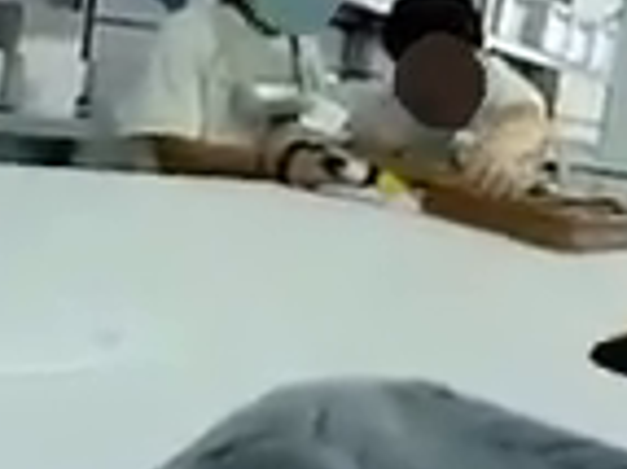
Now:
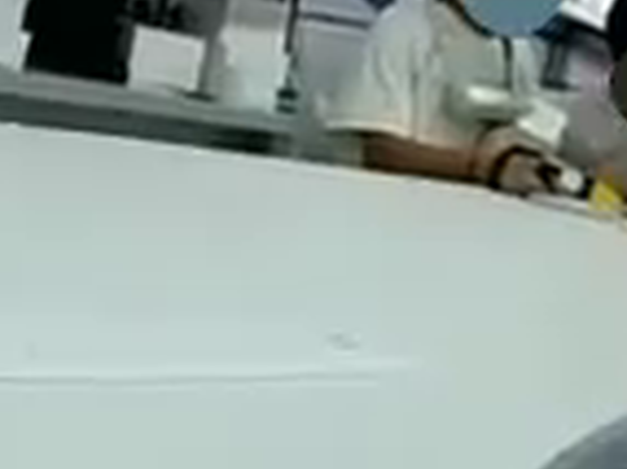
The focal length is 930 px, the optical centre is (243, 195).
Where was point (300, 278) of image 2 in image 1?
[70, 285]
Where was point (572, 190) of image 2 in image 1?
[357, 180]
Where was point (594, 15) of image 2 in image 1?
[384, 6]
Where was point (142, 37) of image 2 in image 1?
out of view
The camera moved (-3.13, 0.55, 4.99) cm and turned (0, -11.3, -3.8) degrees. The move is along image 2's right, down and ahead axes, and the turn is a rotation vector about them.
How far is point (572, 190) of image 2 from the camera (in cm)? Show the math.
Same point in image 1: (357, 180)
Lens distortion: too large to triangulate
Depth ≈ 125.9 cm
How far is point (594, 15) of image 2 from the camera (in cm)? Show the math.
Same point in image 1: (384, 6)
Lens distortion: too large to triangulate
Depth ≈ 306.1 cm
